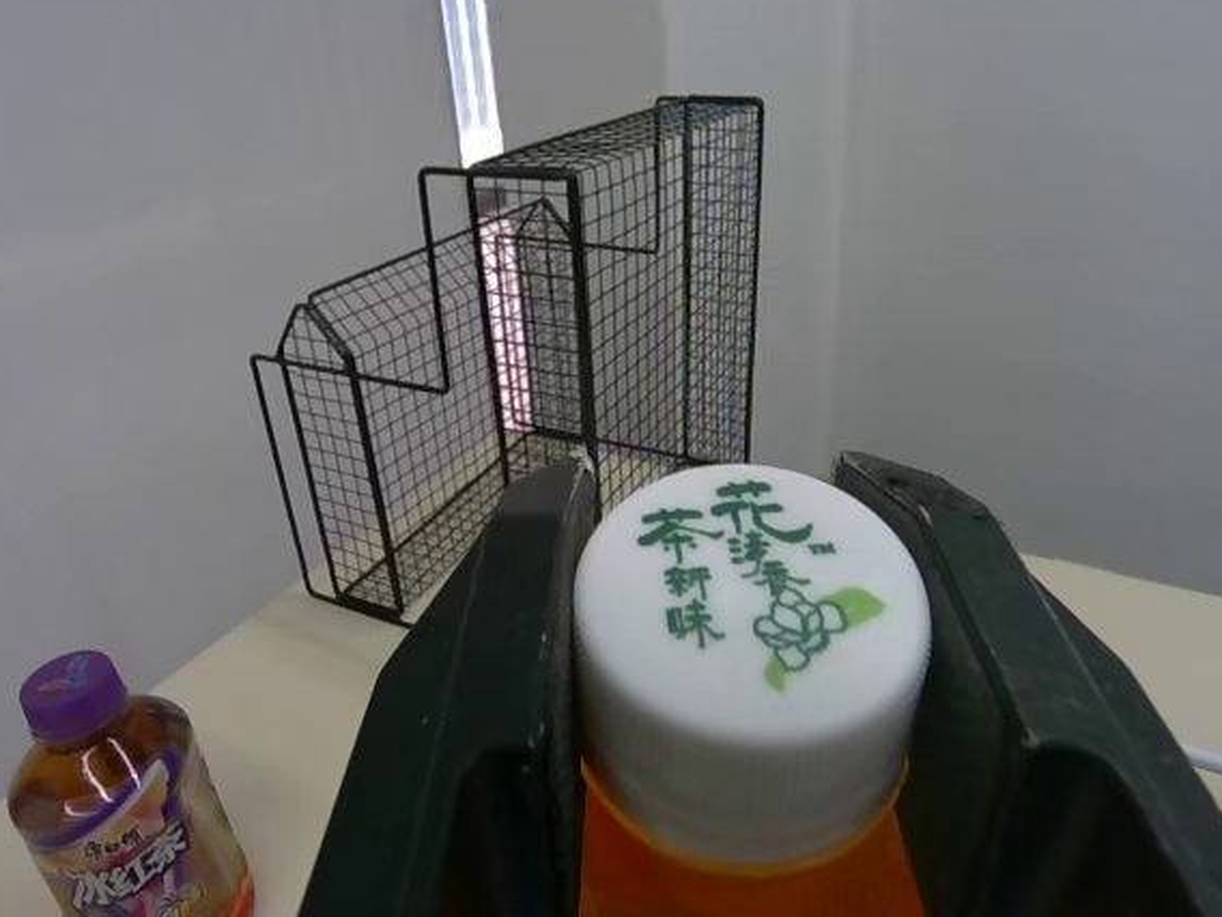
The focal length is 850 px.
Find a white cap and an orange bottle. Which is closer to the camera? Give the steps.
White cap: pixel (754, 636), depth ≈ 6.7 cm
Orange bottle: pixel (117, 814), depth ≈ 30.2 cm
Depths: 6.7 < 30.2
Answer: white cap
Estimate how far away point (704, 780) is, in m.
0.064
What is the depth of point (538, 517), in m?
0.079
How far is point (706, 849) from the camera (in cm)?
6.7
